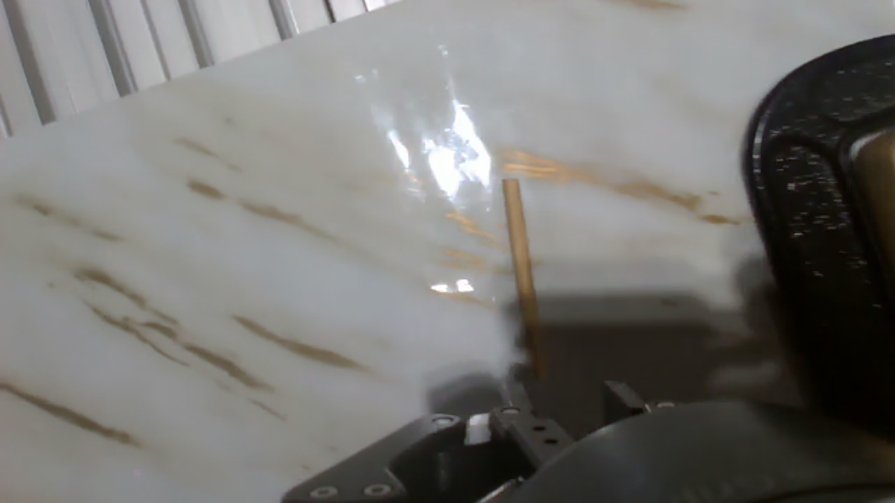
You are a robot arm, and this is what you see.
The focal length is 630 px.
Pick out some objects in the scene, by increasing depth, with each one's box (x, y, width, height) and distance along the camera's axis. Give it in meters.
black speckled tray: [744, 36, 151, 401]; 0.303 m
wooden stick: [502, 179, 45, 200]; 0.318 m

